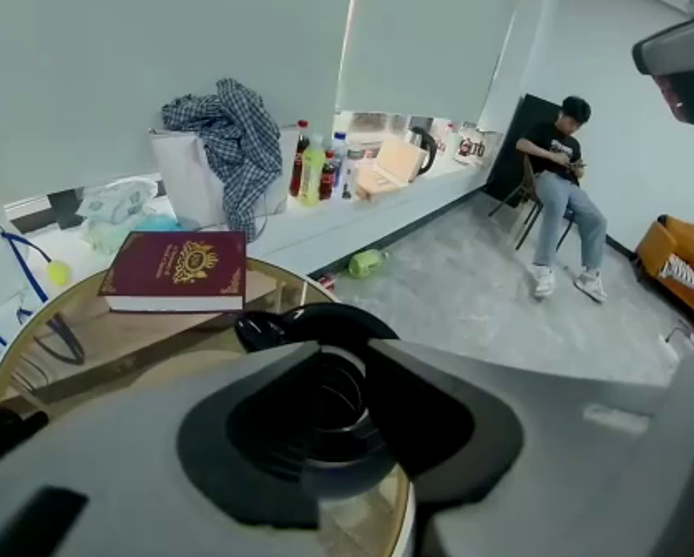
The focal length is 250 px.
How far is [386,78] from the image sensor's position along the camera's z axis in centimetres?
82.2

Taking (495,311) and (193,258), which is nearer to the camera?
(193,258)

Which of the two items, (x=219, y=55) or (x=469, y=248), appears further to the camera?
(x=469, y=248)

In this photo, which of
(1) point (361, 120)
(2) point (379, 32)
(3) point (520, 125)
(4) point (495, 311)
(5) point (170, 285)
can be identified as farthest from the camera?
(3) point (520, 125)

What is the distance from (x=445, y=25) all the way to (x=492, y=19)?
0.745 metres

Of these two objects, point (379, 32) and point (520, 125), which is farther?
point (520, 125)

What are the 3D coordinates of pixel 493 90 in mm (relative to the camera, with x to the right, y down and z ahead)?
(1355, -1593, 1653)

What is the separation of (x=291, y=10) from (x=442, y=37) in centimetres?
91.7

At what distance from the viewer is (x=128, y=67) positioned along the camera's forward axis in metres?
0.303

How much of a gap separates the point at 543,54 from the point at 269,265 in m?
3.177

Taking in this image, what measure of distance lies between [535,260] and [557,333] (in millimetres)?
475

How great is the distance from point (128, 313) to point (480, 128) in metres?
2.685

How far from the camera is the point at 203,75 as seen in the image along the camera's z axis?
1.385 ft

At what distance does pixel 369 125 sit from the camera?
1382 millimetres

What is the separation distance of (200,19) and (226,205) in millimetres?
458

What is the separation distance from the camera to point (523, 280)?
145.6 centimetres

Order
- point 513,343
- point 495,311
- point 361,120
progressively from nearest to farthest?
point 513,343 < point 495,311 < point 361,120

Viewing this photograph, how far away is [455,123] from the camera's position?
62.03 inches

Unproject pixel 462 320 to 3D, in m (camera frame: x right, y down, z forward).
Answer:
(0.537, 0.207, 1.145)

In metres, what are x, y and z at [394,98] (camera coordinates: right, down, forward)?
(0.228, -0.802, 0.940)

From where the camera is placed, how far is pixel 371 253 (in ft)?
3.918

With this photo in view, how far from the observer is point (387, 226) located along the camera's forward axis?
1.231m

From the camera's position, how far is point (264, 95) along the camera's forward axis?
55.5 cm
